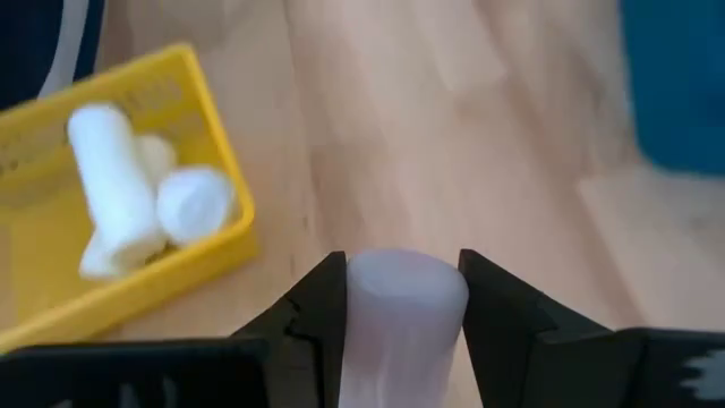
Going by the photo, to move the small white roll near (195, 204) to where the yellow basket near (39, 217) is, would you go right or left?
left
Against the yellow basket near (39, 217), is the small white roll near (195, 204) nearer to or farther from the camera? Reply closer or farther.
closer
Is the small white roll near (195, 204) wider than a width of 2 cm?
yes
